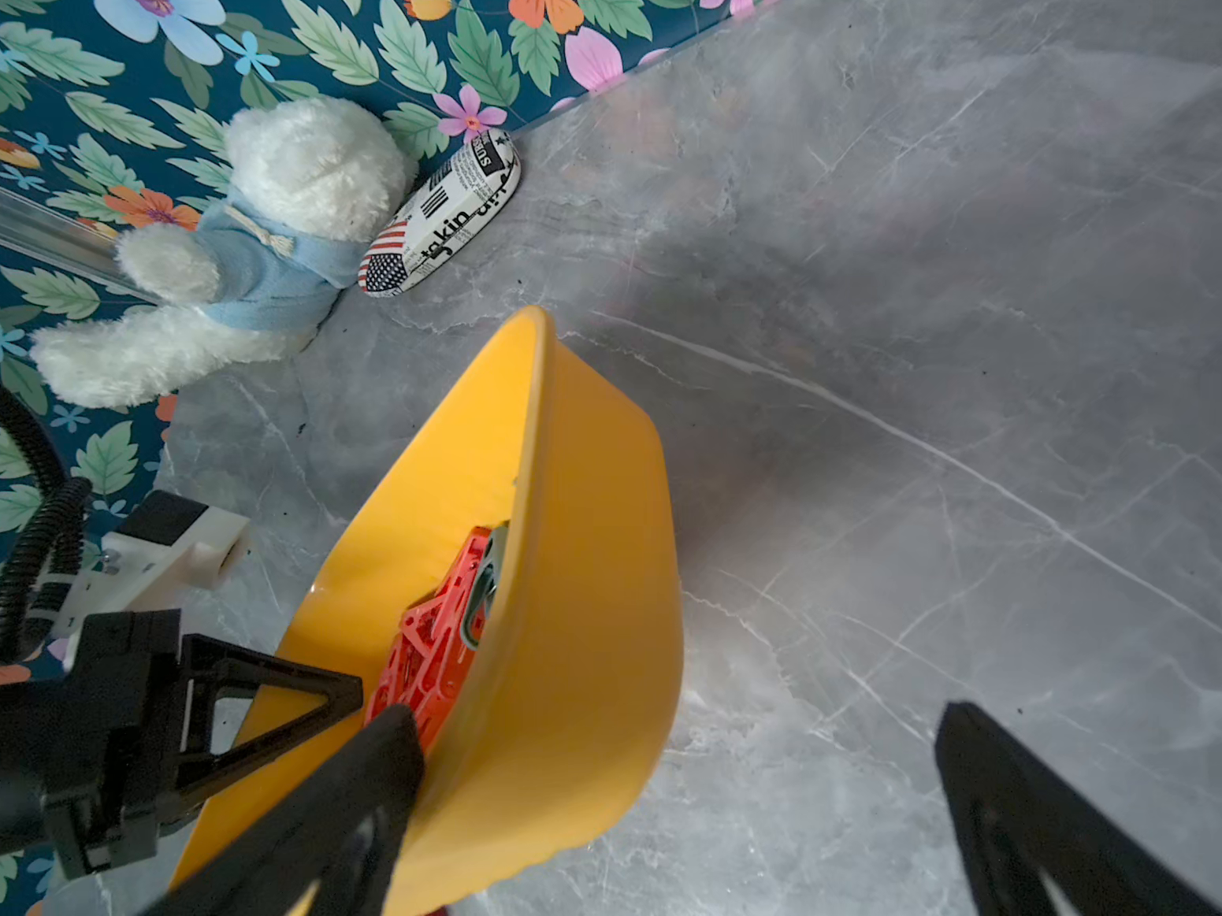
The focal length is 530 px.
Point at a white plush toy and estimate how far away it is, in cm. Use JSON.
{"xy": [252, 277], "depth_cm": 39.9}
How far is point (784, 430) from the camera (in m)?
0.265
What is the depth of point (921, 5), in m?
0.293
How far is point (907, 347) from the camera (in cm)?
24.9
